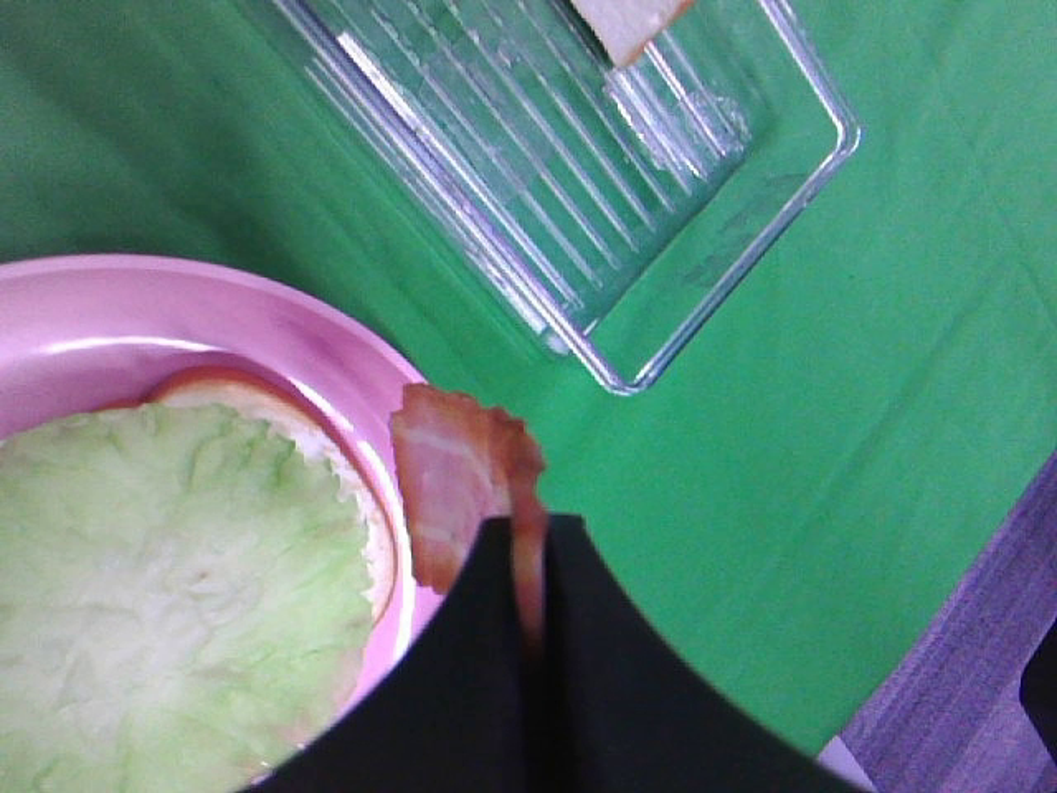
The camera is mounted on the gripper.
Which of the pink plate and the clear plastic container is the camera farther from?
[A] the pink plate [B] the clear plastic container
B
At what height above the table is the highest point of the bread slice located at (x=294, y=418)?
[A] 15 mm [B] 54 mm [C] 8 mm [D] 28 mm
D
